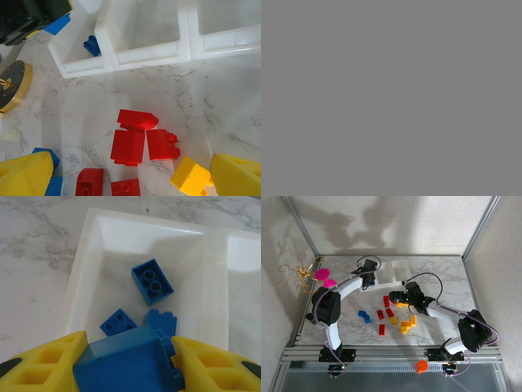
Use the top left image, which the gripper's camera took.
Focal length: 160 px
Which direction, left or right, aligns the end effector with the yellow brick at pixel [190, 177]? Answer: right
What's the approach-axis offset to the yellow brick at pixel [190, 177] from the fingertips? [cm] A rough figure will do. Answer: 4 centimeters
